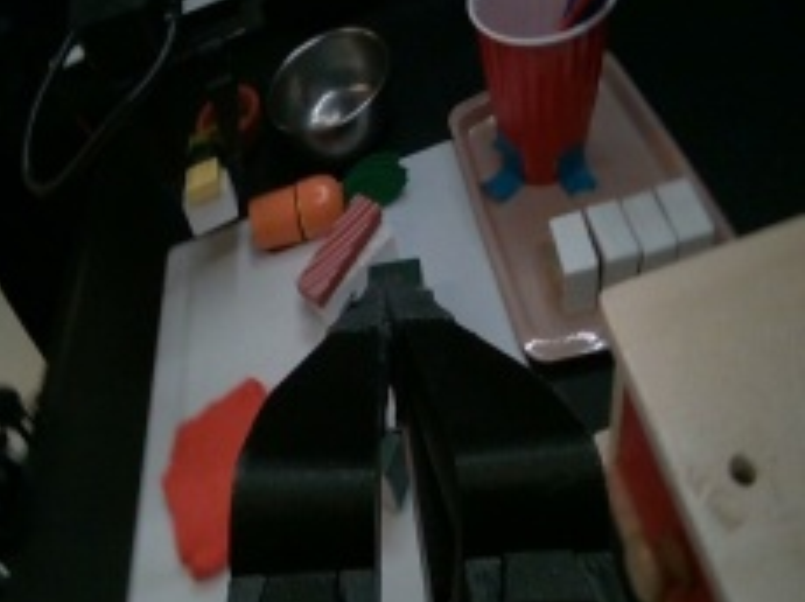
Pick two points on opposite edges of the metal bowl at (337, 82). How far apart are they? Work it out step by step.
Physical span ≈ 11.5 cm
Edges: (308, 147), (344, 30)
Span in pixels = √((344 - 308)² + (147 - 30)²) = 122 px
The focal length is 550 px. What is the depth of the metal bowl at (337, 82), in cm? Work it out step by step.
Depth = focal length · physical span / span in pixels = 550 · 11.5 / 122 = 51.8 cm
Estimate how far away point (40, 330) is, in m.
0.801
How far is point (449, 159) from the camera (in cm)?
46.5
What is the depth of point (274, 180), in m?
0.511
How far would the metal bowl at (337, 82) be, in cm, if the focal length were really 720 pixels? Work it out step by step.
Depth = focal length · physical span / span in pixels = 720 · 11.5 / 122 = 67.9 cm
